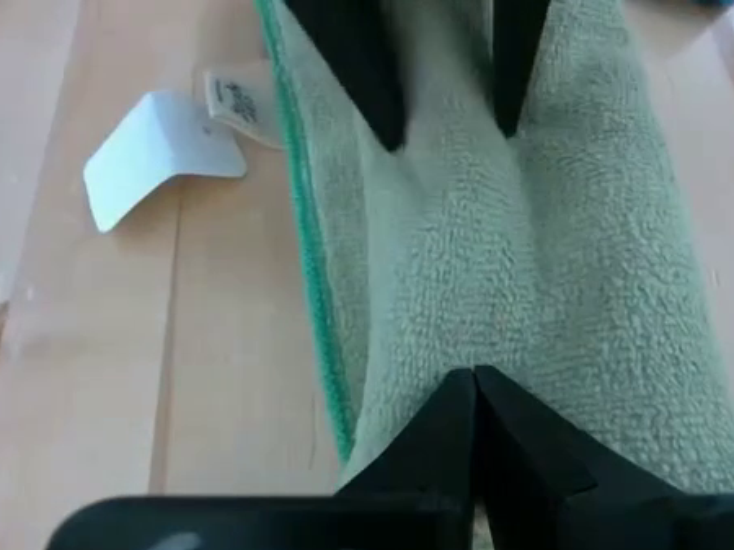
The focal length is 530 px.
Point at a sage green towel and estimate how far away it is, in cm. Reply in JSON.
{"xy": [498, 247], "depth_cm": 12.1}
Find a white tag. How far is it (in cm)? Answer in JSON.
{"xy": [167, 141], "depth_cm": 14.7}
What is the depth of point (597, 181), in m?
0.128
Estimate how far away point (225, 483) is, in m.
0.119
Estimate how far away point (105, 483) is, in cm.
12.0
